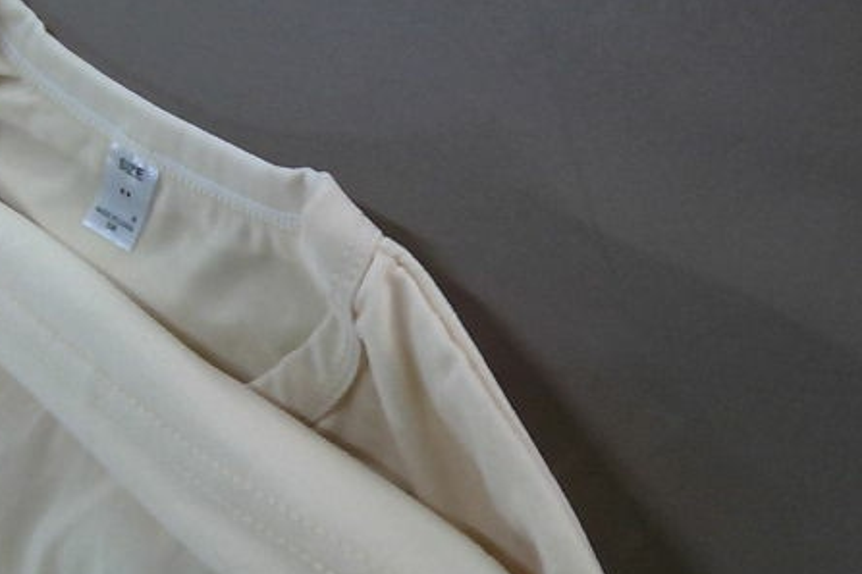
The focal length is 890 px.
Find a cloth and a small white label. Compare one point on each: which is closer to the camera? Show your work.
Cloth: pixel (245, 530), depth: about 20.4 cm
Small white label: pixel (116, 214), depth: about 25.8 cm
Comparison: 20.4 < 25.8
Answer: cloth
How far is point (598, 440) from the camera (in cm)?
20.6
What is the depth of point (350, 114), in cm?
22.9
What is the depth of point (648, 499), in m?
0.20
